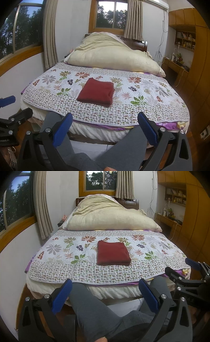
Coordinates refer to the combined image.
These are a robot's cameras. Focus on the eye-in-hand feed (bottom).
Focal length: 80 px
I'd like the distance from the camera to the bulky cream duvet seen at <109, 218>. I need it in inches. It's 39.0 in away.
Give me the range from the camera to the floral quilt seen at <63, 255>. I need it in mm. About 585 mm from the camera.
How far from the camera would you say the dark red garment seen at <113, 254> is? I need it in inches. It's about 22.8 in away.
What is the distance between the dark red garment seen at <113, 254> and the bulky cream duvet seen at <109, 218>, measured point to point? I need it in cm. Close to 64.2 cm.
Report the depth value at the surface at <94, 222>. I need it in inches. Estimated at 39.0 in.
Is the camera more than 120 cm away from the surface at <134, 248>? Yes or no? no
